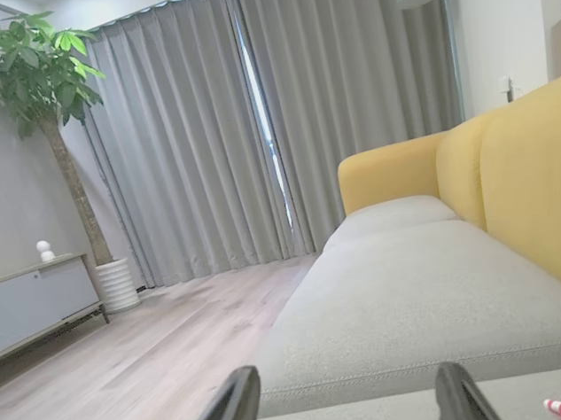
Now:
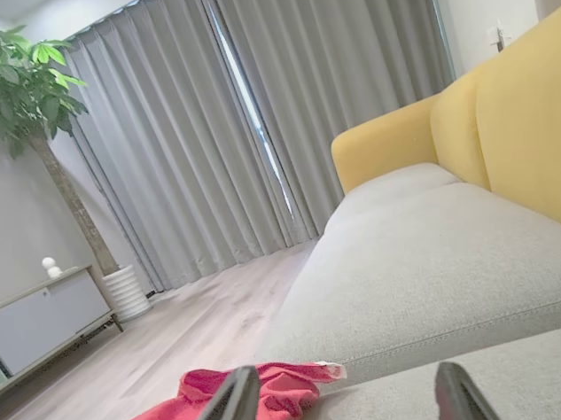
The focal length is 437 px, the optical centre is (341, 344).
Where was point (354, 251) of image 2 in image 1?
[351, 274]
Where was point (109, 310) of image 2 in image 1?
[98, 300]
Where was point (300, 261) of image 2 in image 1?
[296, 275]
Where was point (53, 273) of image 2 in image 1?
[46, 257]
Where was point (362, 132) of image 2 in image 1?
[370, 158]
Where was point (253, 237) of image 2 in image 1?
[250, 245]
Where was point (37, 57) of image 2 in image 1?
[59, 43]
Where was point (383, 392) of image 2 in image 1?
[370, 414]
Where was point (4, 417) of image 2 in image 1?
out of view
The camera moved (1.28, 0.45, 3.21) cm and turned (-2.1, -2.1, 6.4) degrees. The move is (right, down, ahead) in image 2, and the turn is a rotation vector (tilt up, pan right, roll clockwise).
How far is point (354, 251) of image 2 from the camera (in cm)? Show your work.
Match in image 1: (351, 274)
Lens distortion: small
Corrected for the turn = (351, 274) rotated by (2.1, 2.1, -6.4) degrees = (358, 256)
Parallax in y = 256 - 251 = 5 px, too small to triangulate
Estimated depth: about 94.8 cm
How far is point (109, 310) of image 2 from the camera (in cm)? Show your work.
Match in image 1: (98, 300)
Lens distortion: small
Corrected for the turn = (98, 300) rotated by (2.1, 2.1, -6.4) degrees = (114, 311)
Parallax in x = 114 - 109 = 5 px, too small to triangulate
Estimated depth: about 289.8 cm
